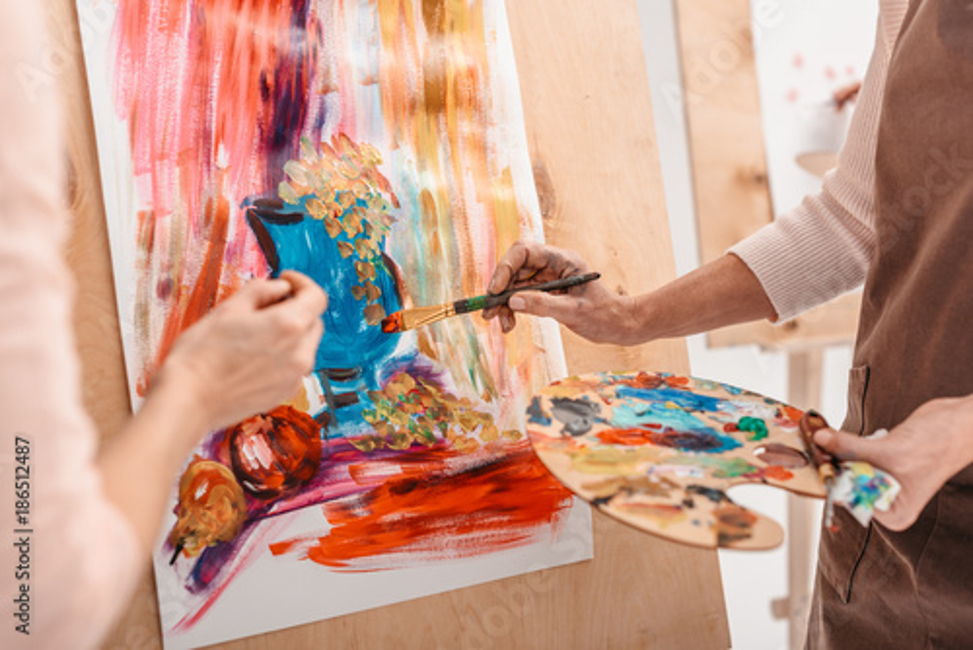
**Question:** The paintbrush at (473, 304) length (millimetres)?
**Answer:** 210

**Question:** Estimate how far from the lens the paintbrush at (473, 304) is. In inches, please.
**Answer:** 38.6

